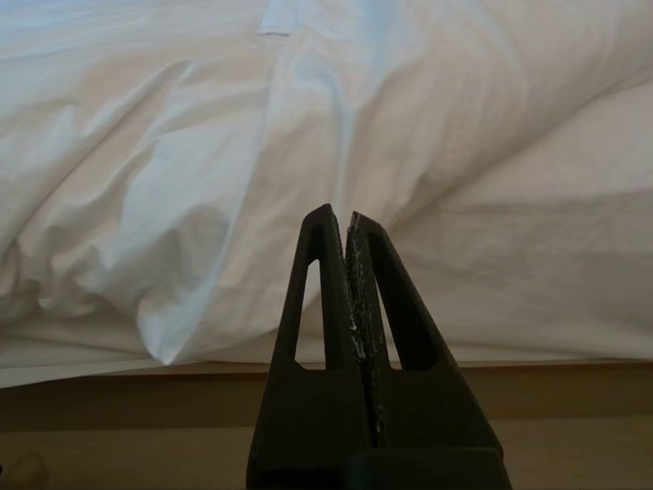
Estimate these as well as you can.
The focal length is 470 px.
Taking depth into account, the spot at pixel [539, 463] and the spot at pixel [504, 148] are 555mm apart.
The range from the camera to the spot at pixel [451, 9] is 404mm.
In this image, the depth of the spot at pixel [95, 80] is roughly 375mm.
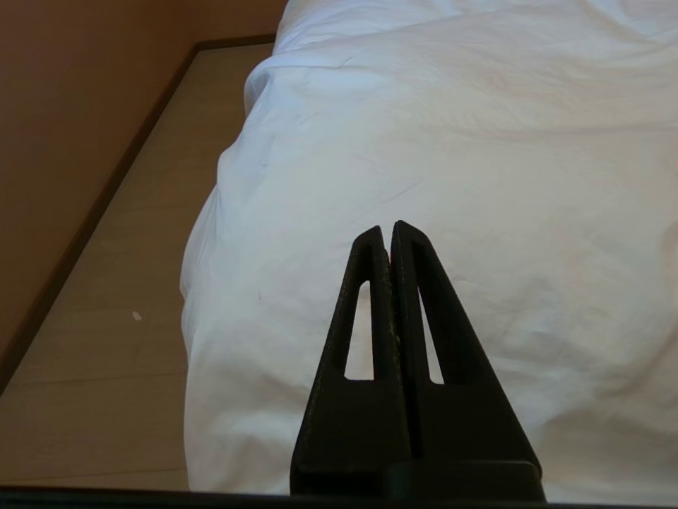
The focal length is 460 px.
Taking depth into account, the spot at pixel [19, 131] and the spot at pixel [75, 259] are 346mm apart.
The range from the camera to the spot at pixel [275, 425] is 349mm.
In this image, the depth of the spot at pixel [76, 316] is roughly 1112mm.
